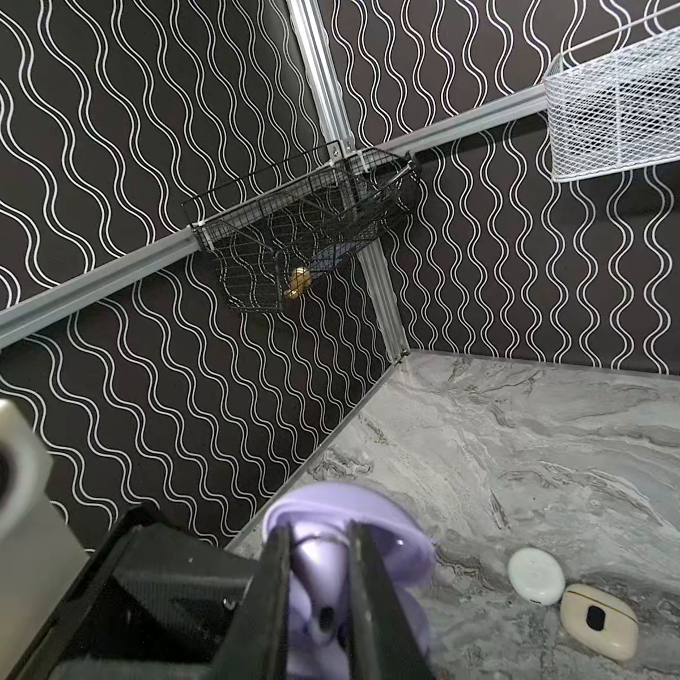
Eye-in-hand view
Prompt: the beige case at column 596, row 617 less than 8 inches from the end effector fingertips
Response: no

